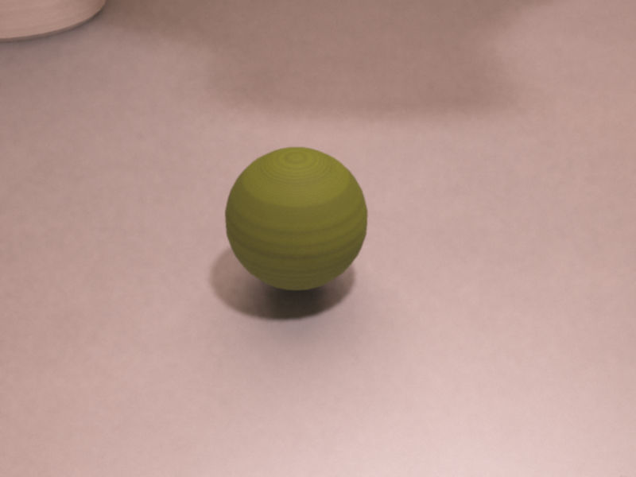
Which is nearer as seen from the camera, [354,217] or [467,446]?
[467,446]

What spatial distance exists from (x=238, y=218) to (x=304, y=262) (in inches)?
1.20

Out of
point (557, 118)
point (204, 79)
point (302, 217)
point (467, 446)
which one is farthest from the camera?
point (204, 79)

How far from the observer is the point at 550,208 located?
0.399 metres

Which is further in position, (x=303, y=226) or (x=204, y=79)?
(x=204, y=79)

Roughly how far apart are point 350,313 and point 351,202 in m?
0.046

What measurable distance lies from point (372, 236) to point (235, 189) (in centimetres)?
7.8

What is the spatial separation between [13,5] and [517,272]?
36.8 centimetres

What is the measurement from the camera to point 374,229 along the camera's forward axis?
38.4 centimetres

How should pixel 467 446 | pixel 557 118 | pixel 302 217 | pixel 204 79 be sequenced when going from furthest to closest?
pixel 204 79 → pixel 557 118 → pixel 302 217 → pixel 467 446

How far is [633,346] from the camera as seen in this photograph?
32.3 cm

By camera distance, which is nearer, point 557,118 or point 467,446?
point 467,446

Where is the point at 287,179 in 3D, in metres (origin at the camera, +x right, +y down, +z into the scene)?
(-0.011, -0.022, 0.316)

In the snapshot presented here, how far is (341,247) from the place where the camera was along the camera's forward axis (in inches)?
12.63

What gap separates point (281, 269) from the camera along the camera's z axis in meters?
0.320

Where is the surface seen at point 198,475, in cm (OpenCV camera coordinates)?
(-3.8, 7.5, 27.2)

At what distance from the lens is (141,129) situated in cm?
45.9

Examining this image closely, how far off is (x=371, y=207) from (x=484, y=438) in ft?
0.468

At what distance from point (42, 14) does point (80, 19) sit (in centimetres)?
2.9

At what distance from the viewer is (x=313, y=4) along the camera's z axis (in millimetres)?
614

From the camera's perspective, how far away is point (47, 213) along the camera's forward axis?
0.393m

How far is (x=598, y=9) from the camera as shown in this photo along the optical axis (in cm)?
61.0

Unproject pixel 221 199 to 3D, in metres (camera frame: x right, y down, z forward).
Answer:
(-0.046, -0.019, 0.404)
